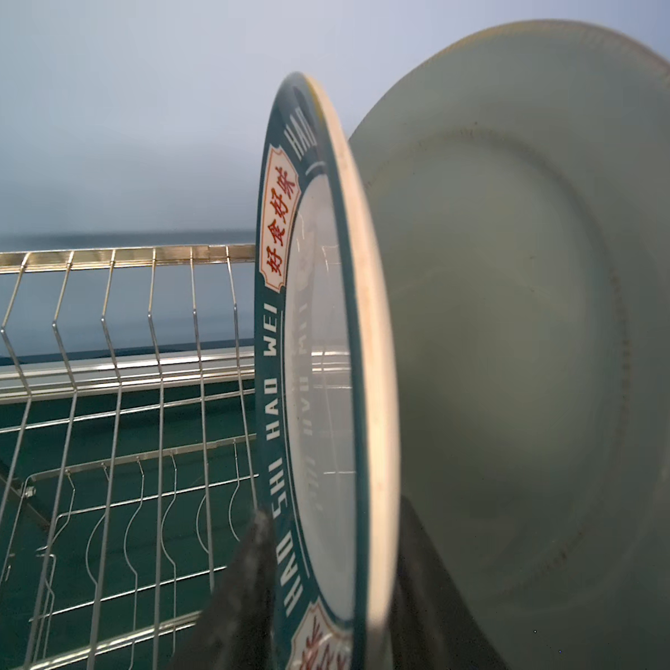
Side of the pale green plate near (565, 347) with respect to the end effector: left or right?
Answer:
Right
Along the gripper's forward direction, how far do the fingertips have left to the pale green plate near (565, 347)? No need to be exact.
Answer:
0.02 m
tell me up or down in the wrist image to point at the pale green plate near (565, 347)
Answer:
Up
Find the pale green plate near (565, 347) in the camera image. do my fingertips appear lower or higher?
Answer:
Lower
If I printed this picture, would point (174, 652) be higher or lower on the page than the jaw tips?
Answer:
Lower
